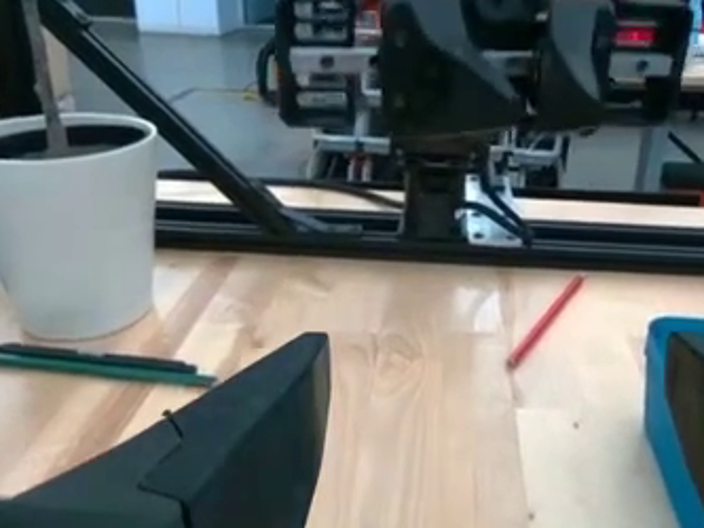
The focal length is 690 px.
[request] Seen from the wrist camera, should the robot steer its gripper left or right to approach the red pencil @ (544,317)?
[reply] right
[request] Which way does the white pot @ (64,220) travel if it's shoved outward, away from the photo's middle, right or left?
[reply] left
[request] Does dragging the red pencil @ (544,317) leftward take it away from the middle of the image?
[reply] no
